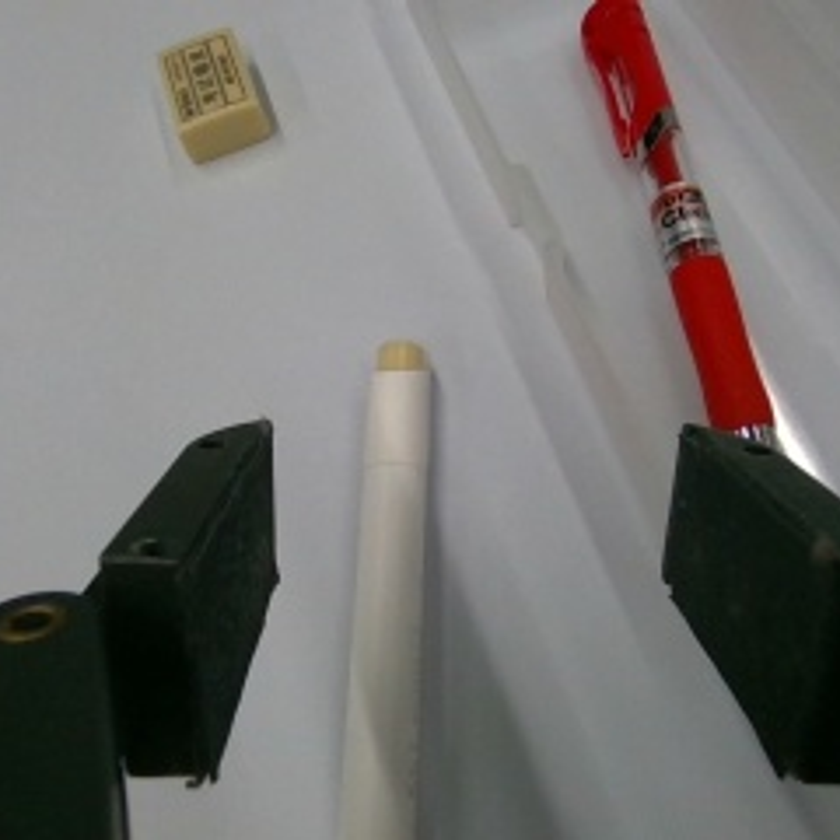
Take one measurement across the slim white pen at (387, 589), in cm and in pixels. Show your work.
Real size ≈ 1.2 cm
Endpoints: (357, 588), (420, 592)
Apparent size = √((420 − 357)² + (592 − 588)²) = 63 px
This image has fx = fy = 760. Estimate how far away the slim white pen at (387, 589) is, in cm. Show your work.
Depth = focal length × real size / apparent size = 760 × 1.2 / 63 = 14.5 cm
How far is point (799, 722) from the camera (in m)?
0.072
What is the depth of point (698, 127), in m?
0.185
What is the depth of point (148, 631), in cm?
6.8
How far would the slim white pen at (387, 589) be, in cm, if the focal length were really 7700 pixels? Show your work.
Depth = focal length × real size / apparent size = 7700 × 1.2 / 63 = 146.7 cm
